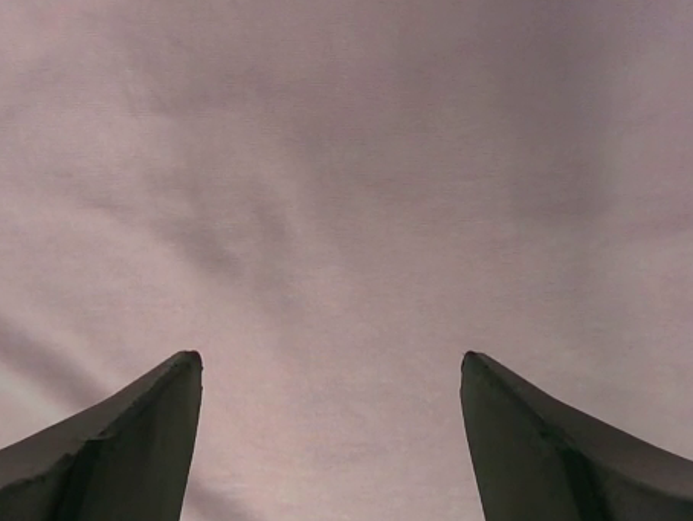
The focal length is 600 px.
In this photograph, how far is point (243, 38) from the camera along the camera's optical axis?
17.8cm

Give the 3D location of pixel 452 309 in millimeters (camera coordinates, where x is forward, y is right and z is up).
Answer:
(197, 35, -16)

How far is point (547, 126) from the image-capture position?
17.2 cm

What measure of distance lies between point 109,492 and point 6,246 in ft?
0.525

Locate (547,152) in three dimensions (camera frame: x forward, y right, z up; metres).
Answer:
(0.174, 0.058, 0.031)

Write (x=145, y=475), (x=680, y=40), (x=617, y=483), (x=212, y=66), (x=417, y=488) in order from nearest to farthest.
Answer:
(x=617, y=483) → (x=145, y=475) → (x=680, y=40) → (x=212, y=66) → (x=417, y=488)

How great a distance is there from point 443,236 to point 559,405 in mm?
89

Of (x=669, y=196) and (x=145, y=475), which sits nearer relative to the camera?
(x=145, y=475)

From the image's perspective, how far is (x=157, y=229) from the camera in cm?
20.3

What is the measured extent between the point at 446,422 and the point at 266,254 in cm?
8.7

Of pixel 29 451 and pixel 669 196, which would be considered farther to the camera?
pixel 669 196

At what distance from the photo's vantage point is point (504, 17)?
16.4 cm

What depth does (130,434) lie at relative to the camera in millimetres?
96

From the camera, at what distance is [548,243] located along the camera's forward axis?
18.4 centimetres

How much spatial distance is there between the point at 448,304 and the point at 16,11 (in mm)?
164

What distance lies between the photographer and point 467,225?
0.610 feet

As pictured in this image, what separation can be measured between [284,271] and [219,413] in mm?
67

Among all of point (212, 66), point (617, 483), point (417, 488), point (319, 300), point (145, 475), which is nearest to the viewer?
point (617, 483)

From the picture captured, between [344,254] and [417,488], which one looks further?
[417,488]

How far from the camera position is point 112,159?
19.7cm

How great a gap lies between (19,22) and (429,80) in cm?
12.8

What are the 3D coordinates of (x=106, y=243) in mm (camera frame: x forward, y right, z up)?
(208, -84, 6)

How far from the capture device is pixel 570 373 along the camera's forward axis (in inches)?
7.78
